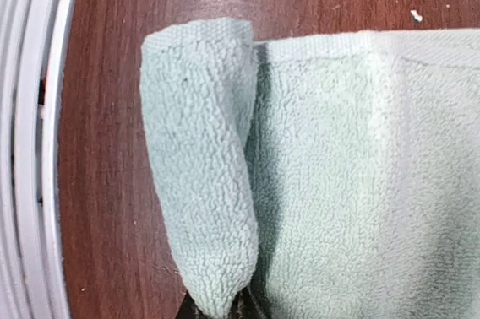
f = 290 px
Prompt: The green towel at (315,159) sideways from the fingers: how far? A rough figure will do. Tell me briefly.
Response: Something like 3 centimetres to the right.

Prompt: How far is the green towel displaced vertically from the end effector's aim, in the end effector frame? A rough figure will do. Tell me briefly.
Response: 5 centimetres up in the wrist view.

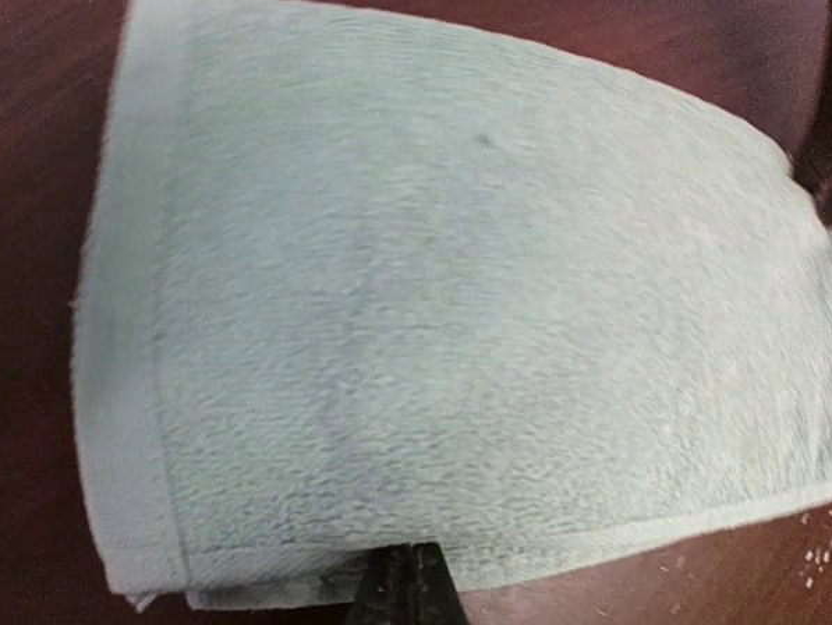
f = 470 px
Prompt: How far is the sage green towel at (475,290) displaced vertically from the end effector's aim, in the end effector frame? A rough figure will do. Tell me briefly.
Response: 5 centimetres up in the wrist view.

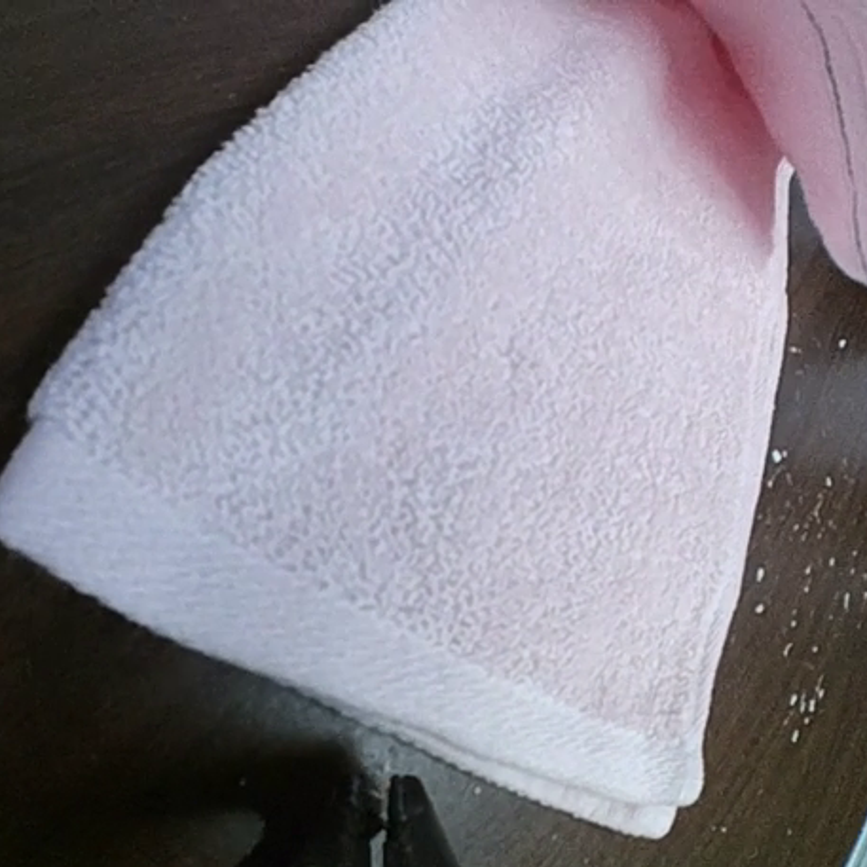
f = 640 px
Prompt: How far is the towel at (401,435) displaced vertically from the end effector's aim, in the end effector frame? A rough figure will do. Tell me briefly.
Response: 5 centimetres up in the wrist view.

